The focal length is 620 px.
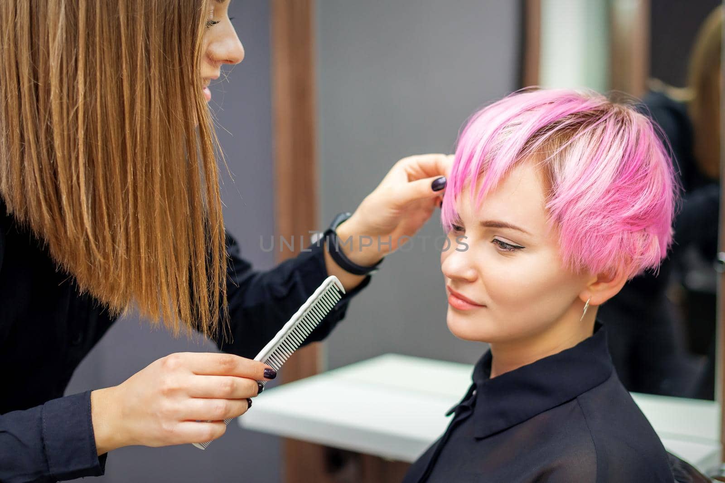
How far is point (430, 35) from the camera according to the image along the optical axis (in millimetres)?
1122

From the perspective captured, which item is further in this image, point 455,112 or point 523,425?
point 455,112

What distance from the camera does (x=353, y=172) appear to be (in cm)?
120

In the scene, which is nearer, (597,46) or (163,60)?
(163,60)

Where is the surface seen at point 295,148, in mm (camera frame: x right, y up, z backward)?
(-139, 193, -1279)

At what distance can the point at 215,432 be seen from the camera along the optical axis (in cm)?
56

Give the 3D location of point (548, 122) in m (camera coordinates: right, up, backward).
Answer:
(0.22, 0.14, -0.72)

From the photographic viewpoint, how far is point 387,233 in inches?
35.1

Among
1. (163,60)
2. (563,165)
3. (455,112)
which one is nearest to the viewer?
(163,60)

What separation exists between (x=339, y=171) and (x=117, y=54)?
0.69 m

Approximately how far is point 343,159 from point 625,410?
72cm

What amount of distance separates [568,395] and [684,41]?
76cm

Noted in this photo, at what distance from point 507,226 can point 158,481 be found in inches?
26.5

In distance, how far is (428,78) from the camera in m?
1.15

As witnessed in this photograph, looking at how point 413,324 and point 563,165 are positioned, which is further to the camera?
point 413,324

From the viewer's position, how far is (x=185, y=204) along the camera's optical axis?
1.98ft

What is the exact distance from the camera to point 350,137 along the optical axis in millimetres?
1220

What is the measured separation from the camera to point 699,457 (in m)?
1.05

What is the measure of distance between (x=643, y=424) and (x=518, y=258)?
0.23m

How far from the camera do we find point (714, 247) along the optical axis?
3.68 feet

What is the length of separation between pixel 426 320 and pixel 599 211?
62 cm

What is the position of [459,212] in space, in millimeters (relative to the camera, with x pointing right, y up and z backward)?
(119, 36, -751)

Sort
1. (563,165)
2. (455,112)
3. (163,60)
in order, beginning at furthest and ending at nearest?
1. (455,112)
2. (563,165)
3. (163,60)
